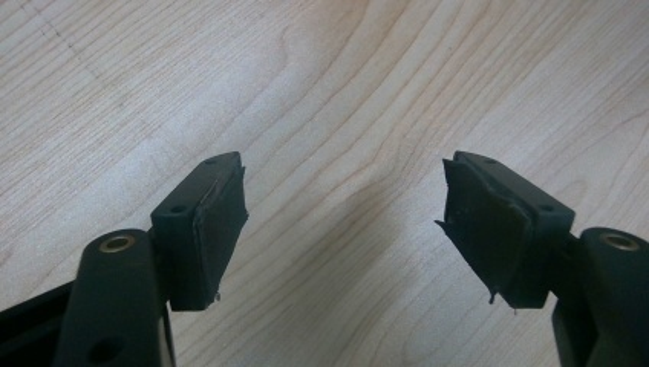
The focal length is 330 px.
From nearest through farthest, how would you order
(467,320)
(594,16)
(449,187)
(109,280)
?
(109,280) → (449,187) → (467,320) → (594,16)

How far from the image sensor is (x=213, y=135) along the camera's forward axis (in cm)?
13.2

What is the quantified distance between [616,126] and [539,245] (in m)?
0.11

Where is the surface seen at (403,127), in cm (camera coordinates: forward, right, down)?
(13.7, 3.3, -2.3)

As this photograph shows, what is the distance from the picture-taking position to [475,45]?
5.68 inches

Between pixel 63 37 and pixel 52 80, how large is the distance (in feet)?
0.06

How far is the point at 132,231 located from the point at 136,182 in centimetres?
6.2

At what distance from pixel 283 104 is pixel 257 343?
0.09 metres

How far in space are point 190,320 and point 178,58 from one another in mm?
103

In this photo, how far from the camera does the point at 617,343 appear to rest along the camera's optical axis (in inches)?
1.93

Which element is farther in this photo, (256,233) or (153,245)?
(256,233)

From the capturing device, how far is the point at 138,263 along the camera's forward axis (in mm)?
65

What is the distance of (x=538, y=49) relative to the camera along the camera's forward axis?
0.478ft

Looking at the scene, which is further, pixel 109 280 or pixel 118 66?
pixel 118 66

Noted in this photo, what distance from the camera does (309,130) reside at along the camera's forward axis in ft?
0.44

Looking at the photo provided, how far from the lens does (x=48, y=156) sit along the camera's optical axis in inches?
5.00

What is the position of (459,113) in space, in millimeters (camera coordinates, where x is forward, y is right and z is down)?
(139, 58, -29)

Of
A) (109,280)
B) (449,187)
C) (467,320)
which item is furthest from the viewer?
(467,320)

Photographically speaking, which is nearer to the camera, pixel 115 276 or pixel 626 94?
pixel 115 276

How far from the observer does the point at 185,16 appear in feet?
0.45

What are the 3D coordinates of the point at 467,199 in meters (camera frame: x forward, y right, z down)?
(0.094, 0.041, 0.005)

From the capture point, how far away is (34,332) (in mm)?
60

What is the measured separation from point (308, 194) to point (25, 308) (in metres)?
0.09
